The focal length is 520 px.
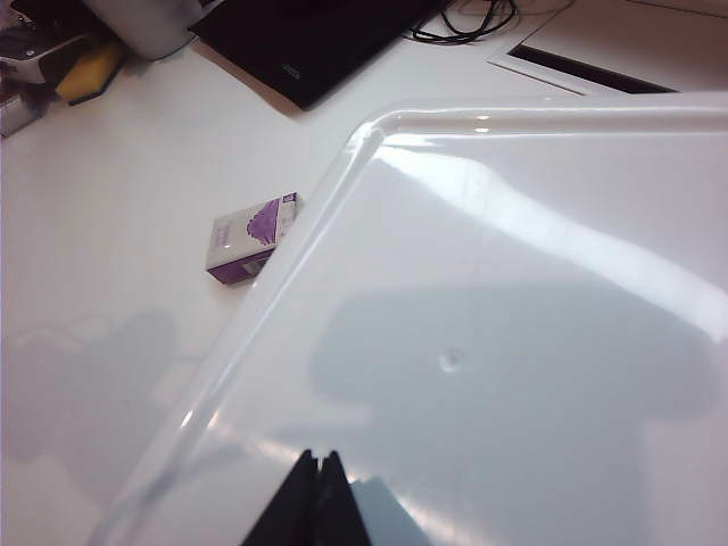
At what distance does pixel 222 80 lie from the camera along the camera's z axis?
0.633m

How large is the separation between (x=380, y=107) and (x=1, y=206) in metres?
0.520

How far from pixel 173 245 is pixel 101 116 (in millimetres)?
360

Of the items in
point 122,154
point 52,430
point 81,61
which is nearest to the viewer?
point 52,430

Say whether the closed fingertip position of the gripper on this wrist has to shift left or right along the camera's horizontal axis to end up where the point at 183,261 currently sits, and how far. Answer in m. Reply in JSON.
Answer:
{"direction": "left", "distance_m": 0.152}

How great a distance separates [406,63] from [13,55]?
664mm

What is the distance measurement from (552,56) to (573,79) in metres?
0.039

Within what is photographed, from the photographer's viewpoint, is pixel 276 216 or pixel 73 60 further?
pixel 73 60

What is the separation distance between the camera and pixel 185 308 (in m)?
0.409

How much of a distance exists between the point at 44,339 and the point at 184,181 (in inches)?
7.58

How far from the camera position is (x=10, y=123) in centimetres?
80.3

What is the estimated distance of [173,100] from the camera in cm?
65.1

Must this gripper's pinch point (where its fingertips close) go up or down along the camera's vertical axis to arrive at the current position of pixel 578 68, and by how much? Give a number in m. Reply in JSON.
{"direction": "up", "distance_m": 0.193}

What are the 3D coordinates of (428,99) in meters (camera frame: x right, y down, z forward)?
(0.050, -0.149, 0.451)

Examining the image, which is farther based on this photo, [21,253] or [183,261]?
[21,253]

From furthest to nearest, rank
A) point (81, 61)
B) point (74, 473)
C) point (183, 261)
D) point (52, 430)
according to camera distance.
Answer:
point (81, 61) → point (183, 261) → point (52, 430) → point (74, 473)

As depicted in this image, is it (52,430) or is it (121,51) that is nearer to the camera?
(52,430)

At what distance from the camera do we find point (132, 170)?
0.583m

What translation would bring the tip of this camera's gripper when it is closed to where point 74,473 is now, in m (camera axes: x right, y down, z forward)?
(-0.191, 0.100, 0.255)

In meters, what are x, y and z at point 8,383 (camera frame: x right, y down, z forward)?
(-0.306, 0.095, 0.437)

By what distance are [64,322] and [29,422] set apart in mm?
94

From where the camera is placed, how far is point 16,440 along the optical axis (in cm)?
39.2

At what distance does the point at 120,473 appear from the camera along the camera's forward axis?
33.6 centimetres

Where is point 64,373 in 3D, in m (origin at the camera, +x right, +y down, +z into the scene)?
(-0.246, 0.082, 0.418)

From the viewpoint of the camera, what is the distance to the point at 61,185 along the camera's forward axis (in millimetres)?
628

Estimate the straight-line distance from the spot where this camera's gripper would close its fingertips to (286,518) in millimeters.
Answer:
16

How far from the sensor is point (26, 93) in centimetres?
81.2
